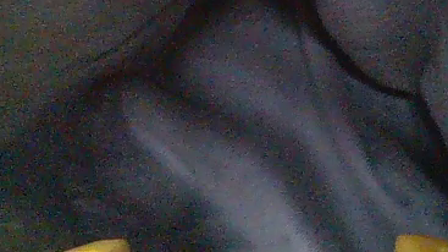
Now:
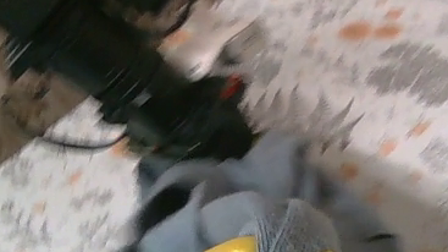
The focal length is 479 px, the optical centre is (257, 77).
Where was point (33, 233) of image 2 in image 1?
out of view
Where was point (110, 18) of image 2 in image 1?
out of view
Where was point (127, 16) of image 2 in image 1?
out of view
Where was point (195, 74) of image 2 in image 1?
out of view
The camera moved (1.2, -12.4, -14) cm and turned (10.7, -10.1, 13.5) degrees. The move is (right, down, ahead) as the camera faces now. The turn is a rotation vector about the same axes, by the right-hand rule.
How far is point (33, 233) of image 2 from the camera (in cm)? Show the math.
Match in image 1: out of view, so can't triangulate
Depth ~ 48.6 cm
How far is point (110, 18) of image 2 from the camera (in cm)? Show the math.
Match in image 1: out of view, so can't triangulate
Depth ~ 29.2 cm
